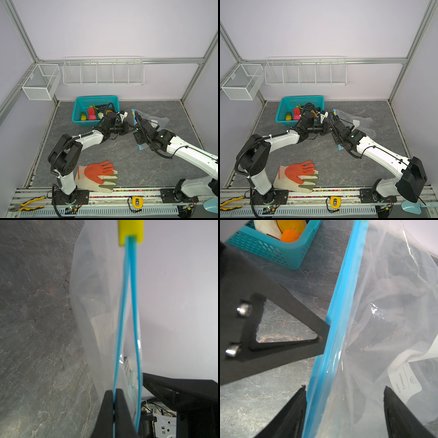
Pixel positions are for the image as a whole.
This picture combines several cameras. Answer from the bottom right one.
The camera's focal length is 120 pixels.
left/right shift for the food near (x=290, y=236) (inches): 4.1 to the left
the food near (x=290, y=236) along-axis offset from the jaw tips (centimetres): 23.1
